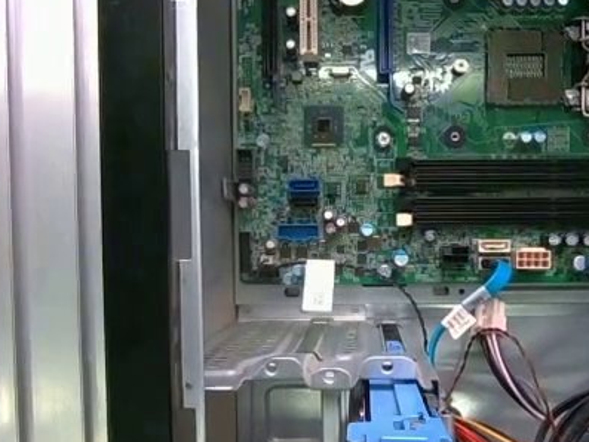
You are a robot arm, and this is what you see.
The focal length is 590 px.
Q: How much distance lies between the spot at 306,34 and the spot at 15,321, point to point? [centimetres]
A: 23.8
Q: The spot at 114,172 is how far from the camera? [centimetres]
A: 17.3
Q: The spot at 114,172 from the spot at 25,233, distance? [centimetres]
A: 21.8
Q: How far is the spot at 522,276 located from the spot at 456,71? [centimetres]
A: 11.7
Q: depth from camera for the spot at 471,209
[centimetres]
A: 30.8
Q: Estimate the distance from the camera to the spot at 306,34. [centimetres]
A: 31.8
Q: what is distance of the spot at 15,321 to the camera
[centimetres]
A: 36.2
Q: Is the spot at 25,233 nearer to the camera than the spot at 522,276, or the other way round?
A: spot at 522,276
